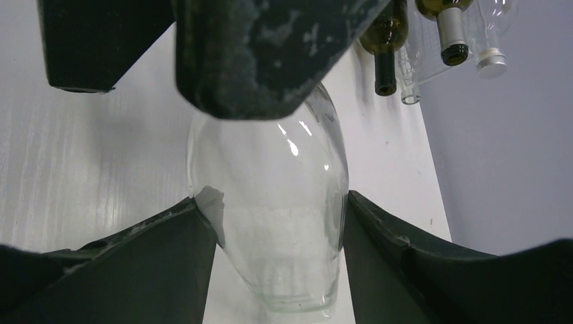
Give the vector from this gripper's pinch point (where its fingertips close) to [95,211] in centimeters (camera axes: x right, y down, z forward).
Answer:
(-11.7, 1.4, 3.3)

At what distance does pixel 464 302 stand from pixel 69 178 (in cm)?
20.8

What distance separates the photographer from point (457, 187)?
574 mm

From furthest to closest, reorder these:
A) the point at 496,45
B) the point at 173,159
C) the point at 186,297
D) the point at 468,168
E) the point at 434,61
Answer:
the point at 468,168, the point at 434,61, the point at 496,45, the point at 173,159, the point at 186,297

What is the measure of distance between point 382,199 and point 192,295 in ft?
1.165

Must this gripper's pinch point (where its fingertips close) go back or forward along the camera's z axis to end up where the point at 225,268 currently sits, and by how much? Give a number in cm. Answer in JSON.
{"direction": "forward", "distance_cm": 8.1}

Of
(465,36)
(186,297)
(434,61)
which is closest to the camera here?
(186,297)

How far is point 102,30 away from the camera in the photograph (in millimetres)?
85

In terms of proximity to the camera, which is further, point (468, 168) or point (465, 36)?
point (468, 168)

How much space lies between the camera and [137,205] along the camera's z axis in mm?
200

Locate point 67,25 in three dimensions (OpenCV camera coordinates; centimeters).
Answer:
(-5.9, -3.7, 7.9)

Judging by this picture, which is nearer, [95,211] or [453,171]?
[95,211]

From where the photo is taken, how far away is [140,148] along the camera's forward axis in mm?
211

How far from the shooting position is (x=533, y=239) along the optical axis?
479mm

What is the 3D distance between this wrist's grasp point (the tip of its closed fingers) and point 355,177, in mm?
250

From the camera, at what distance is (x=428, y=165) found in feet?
1.805

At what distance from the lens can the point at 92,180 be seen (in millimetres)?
186

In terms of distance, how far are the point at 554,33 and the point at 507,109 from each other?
0.439 ft

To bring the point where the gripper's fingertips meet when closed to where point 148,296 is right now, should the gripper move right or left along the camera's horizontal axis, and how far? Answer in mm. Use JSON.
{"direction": "left", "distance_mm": 28}

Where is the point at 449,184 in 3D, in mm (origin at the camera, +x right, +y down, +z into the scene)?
(335, 49, 585)

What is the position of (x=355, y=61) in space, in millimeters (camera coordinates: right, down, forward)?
(112, -157, 461)

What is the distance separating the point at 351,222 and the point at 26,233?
17.5 cm

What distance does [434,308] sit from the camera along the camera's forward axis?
0.207 ft

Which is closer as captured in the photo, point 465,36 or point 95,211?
point 95,211

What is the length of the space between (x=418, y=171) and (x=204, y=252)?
481 millimetres

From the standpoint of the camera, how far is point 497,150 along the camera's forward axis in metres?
0.528
